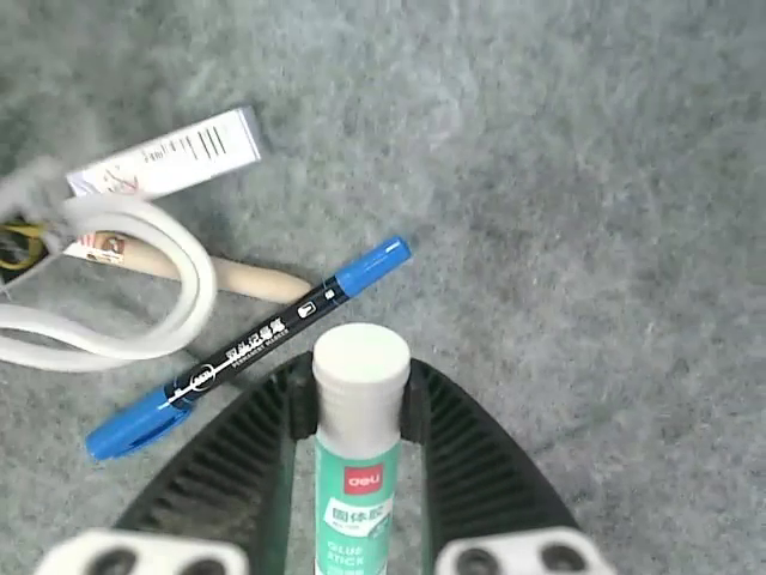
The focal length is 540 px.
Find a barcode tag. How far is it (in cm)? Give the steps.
Location: (168, 156)
Edge pixels: (87, 195), (257, 130)
Span in pixels = √((257 - 87)² + (195 - 130)²) = 182 px
Actual span ≈ 6.0 cm
Depth = focal length × actual span / span in pixels = 540 × 6.0 / 182 = 17.8 cm
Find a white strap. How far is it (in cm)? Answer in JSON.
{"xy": [180, 301], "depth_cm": 19.0}
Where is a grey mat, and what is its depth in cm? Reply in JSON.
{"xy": [576, 180], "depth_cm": 18.8}
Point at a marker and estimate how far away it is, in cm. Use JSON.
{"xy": [247, 347], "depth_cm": 19.7}
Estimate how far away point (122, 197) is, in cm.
17.9
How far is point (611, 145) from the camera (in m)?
0.184
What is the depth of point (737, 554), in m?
0.236
